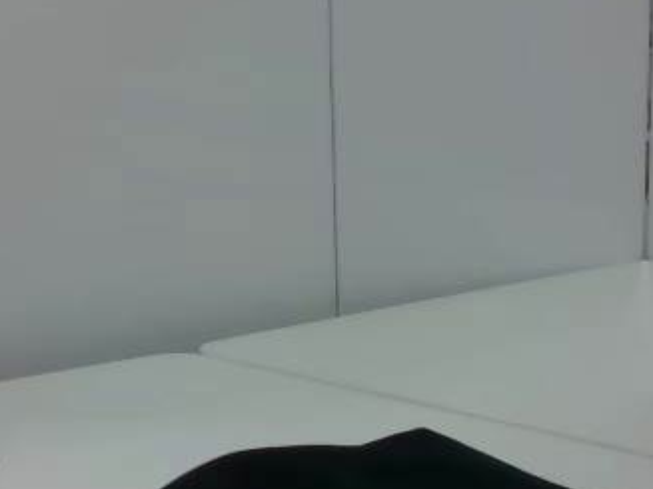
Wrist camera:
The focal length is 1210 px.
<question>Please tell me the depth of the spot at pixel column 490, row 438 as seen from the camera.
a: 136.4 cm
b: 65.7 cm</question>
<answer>b</answer>
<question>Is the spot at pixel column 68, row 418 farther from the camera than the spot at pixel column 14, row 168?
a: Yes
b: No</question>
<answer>b</answer>
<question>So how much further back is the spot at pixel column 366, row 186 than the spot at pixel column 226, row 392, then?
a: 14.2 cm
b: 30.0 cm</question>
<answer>b</answer>
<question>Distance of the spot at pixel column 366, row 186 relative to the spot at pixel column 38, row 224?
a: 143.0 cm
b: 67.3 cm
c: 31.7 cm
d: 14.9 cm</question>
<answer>c</answer>
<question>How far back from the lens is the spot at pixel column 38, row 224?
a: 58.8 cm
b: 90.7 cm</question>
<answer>b</answer>
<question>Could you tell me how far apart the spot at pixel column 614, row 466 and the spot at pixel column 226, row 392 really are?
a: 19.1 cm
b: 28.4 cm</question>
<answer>b</answer>
